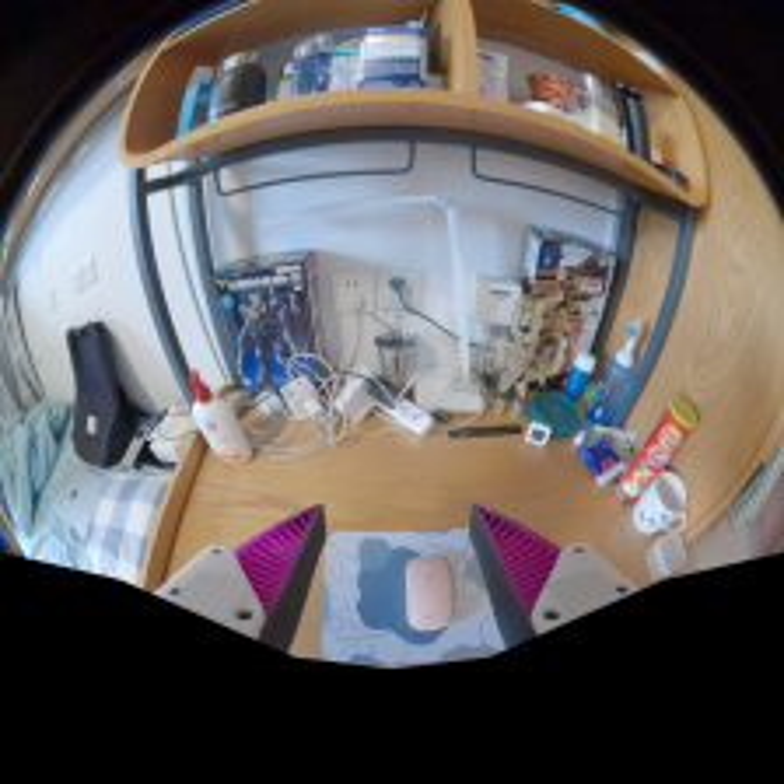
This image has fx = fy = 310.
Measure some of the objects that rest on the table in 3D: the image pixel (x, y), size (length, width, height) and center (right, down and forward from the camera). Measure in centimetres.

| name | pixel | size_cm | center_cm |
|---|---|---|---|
| white power strip | [411, 414] | [8.3, 4.2, 5.0] | [3.9, 5.7, 58.5] |

